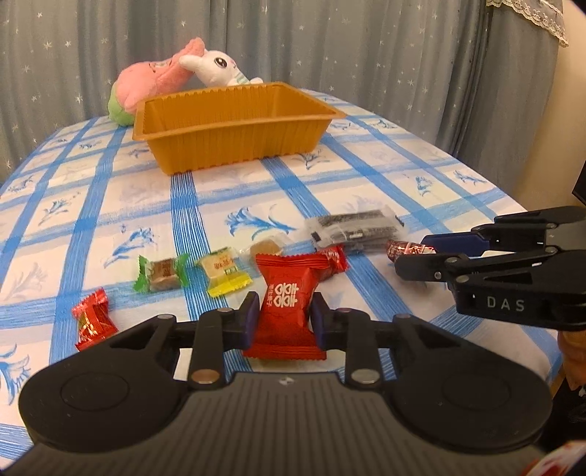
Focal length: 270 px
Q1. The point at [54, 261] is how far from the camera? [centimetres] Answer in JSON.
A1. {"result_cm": 19}

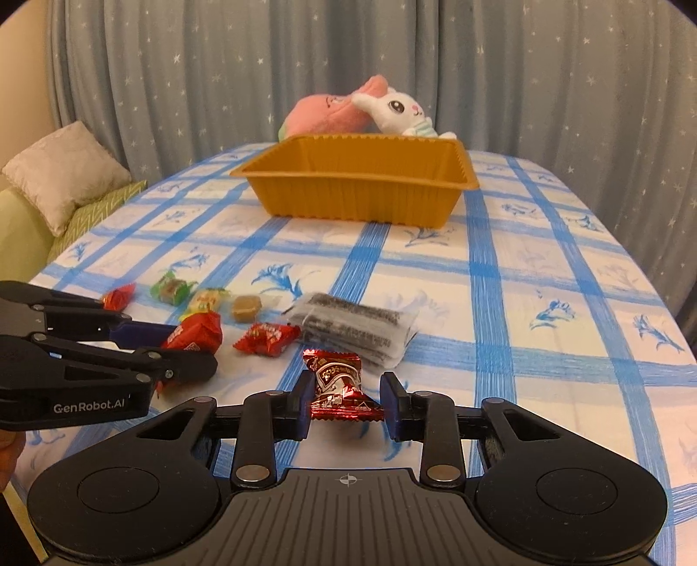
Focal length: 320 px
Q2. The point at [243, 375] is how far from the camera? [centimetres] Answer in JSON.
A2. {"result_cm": 19}

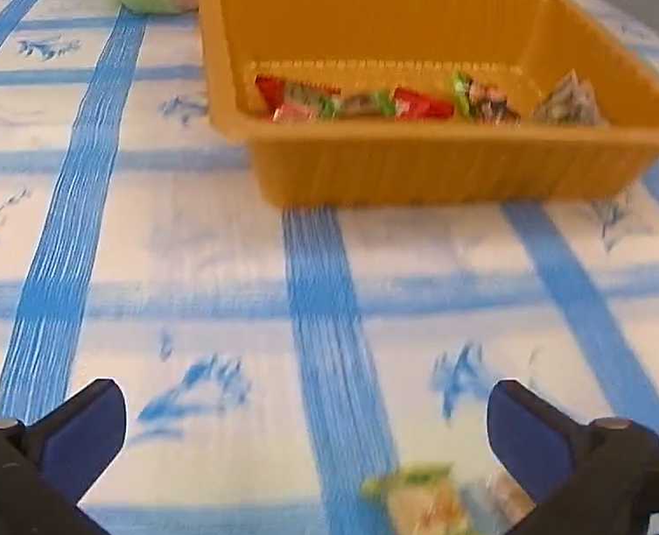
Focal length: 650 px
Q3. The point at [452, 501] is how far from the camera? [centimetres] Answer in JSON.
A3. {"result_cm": 19}

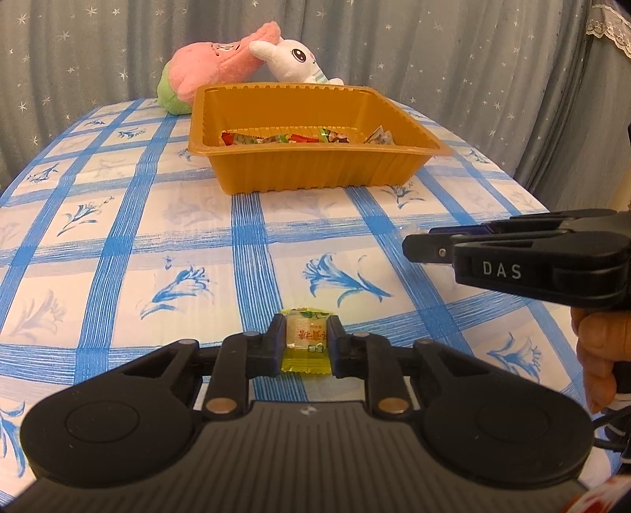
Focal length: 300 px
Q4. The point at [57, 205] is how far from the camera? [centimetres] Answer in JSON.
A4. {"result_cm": 23}

